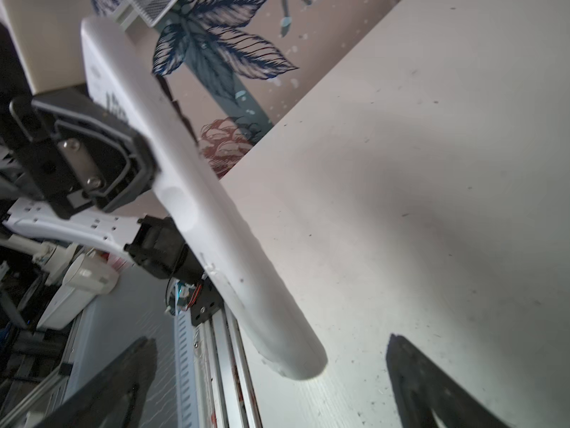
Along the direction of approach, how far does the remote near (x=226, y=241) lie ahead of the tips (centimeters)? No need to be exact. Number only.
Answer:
3
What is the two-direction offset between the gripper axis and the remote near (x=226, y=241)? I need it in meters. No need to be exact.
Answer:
left: 0.02 / up: 0.03
